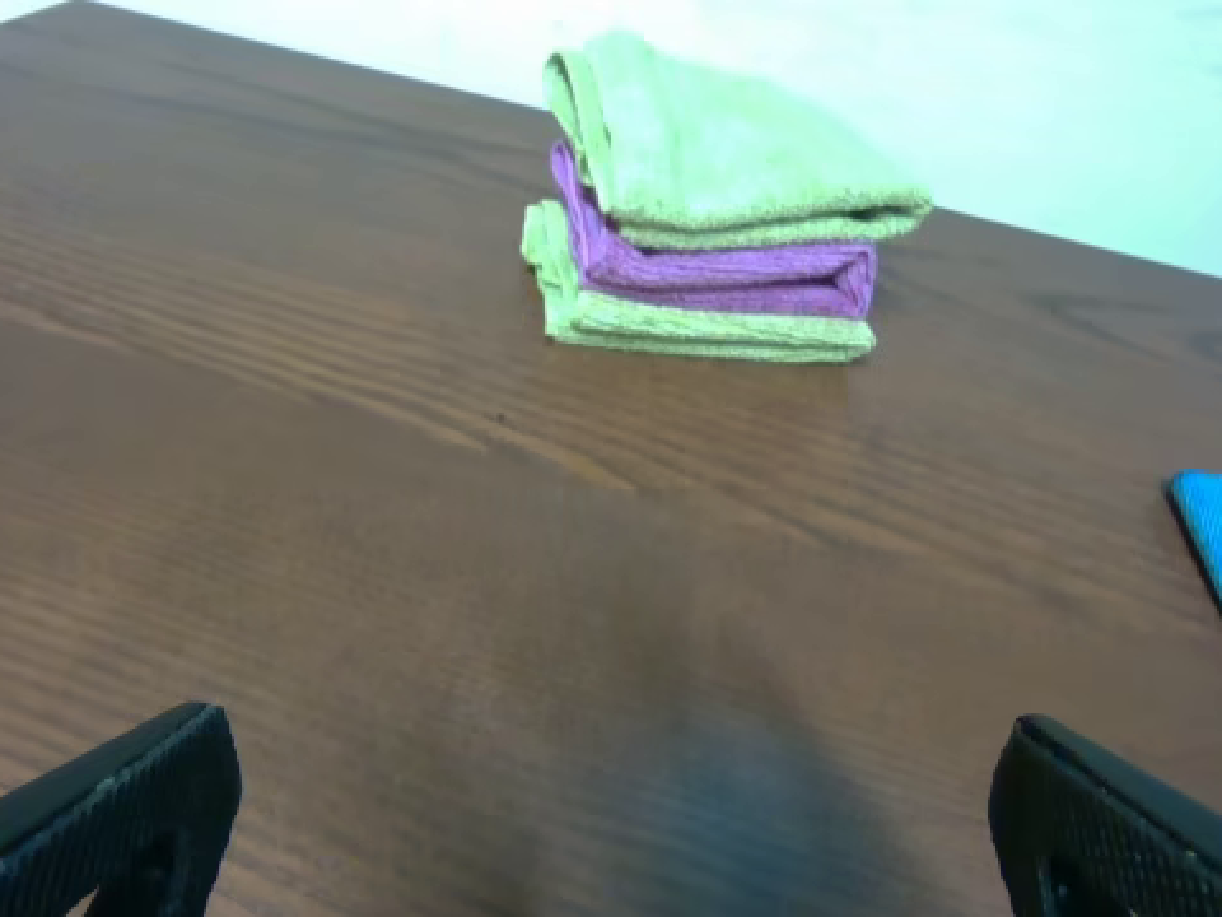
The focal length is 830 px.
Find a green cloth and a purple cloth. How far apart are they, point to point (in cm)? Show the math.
Green cloth: at (724, 166), depth ≈ 35.2 cm
Purple cloth: at (810, 278), depth ≈ 37.5 cm
Gap in the image plane ≈ 6.0 cm
Depth gap = 37.5 − 35.2 = 2.3 cm
Distance = √(gap in the image plane² + depth gap²) = √(6.0² + 2.3²) = 6.4 cm
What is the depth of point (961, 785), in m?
0.25
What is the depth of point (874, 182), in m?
0.35
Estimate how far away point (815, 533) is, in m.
0.32
